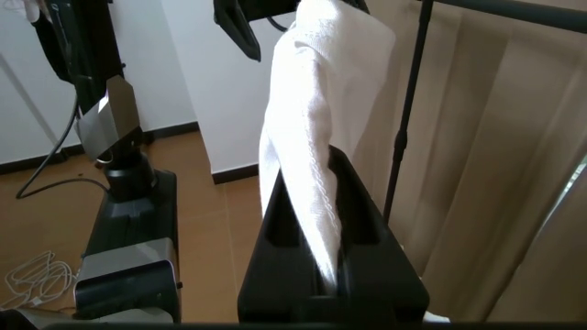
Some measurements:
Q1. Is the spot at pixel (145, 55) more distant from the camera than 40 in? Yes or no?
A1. Yes

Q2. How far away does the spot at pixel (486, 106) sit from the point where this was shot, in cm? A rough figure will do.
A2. About 71 cm

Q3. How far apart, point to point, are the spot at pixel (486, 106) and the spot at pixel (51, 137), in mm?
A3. About 2739 mm

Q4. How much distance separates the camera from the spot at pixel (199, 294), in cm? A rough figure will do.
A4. About 137 cm

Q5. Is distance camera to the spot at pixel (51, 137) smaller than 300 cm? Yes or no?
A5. Yes

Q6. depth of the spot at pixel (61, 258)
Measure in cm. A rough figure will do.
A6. About 165 cm

